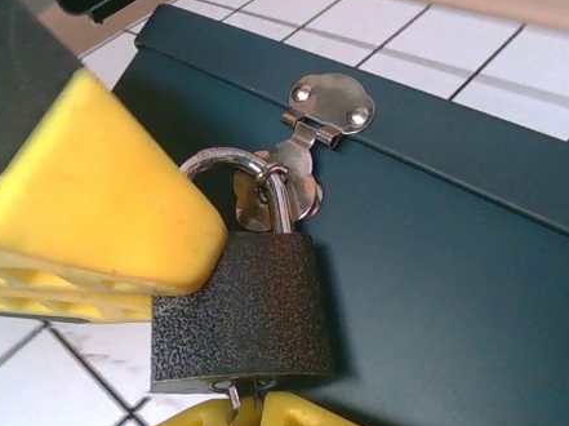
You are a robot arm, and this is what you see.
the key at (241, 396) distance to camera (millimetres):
86
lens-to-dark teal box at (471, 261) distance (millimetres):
94
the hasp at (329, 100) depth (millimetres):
114
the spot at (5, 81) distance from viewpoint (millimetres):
82
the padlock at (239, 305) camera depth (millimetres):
88
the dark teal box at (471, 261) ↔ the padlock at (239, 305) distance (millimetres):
42
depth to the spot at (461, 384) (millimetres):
87
